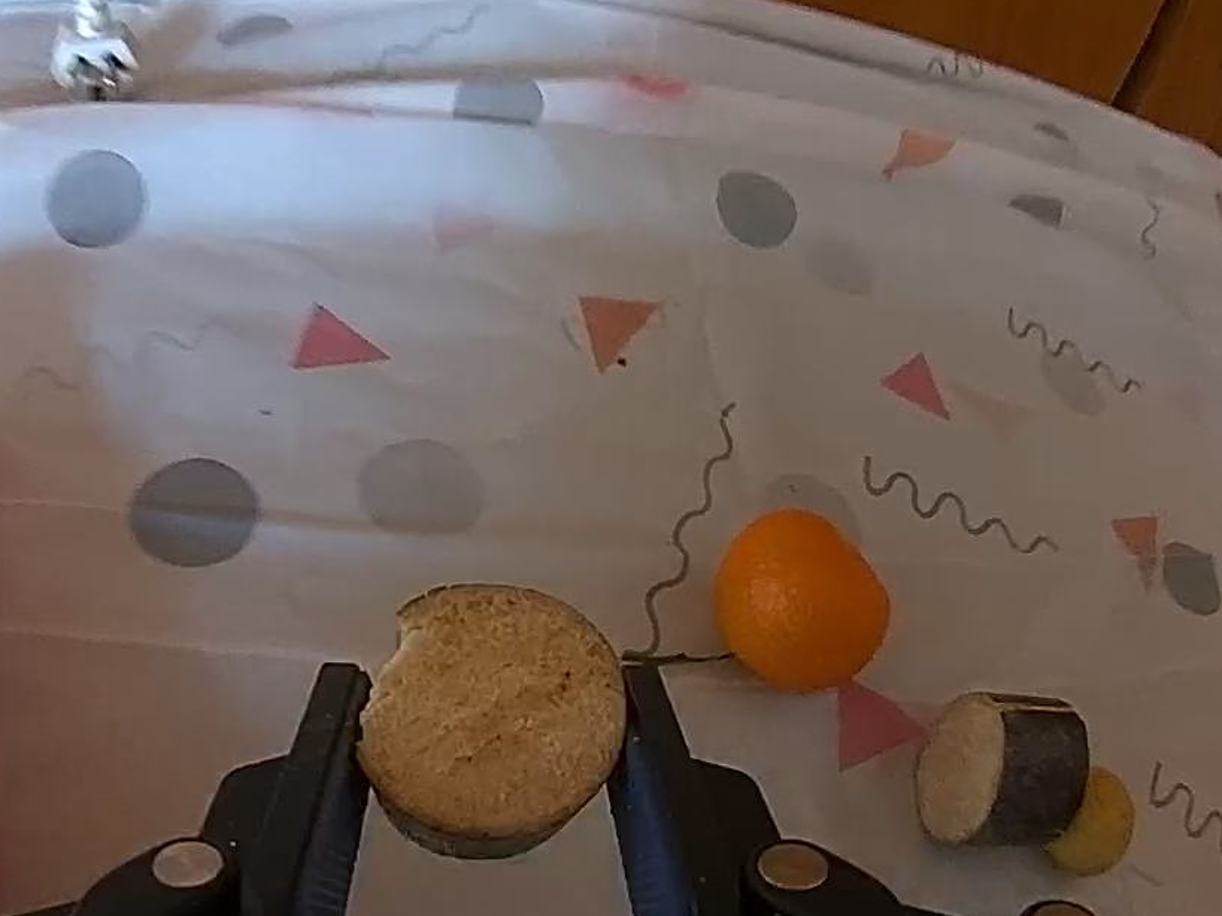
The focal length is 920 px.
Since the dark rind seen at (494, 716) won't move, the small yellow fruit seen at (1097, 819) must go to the left in the image to meet it.
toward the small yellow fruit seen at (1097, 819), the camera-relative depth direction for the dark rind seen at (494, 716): farther
